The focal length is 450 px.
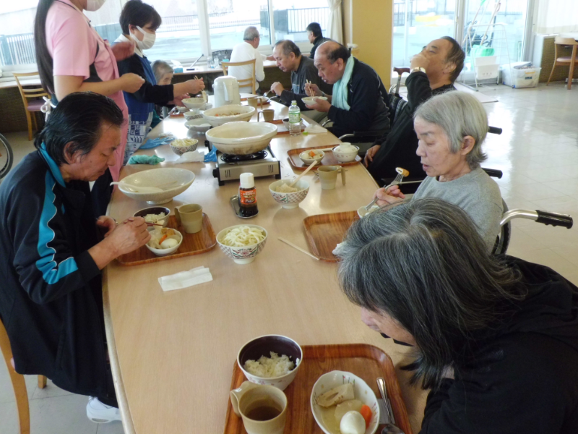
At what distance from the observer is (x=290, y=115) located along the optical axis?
9.29 feet

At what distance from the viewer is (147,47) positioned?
3154 mm

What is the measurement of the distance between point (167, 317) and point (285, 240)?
0.50 metres

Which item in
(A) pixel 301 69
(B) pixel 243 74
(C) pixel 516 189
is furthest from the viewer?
(B) pixel 243 74

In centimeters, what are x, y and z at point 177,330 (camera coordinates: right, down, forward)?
(-28, 28, 111)

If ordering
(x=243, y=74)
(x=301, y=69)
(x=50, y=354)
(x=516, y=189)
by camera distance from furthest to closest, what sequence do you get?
(x=243, y=74)
(x=301, y=69)
(x=516, y=189)
(x=50, y=354)

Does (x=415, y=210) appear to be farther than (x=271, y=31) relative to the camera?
No

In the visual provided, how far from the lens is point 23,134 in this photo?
6609 mm

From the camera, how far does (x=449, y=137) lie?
1545mm

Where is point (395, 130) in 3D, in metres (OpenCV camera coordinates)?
(0.61, -0.50, 2.57)

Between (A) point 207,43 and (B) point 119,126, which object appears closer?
(B) point 119,126

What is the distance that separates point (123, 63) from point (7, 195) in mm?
1800

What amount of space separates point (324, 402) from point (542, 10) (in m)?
9.38

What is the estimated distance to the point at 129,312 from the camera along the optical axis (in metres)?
1.19

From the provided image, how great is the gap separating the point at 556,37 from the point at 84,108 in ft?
29.5

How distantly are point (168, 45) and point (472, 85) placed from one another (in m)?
5.45

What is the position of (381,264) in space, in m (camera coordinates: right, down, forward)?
(0.15, 0.08, 0.71)

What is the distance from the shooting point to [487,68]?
8062 millimetres

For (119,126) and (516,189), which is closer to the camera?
(119,126)

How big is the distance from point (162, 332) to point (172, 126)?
2.41 m

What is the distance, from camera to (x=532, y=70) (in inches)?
310

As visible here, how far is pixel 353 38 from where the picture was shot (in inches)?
253

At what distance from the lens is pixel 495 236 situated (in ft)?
4.68
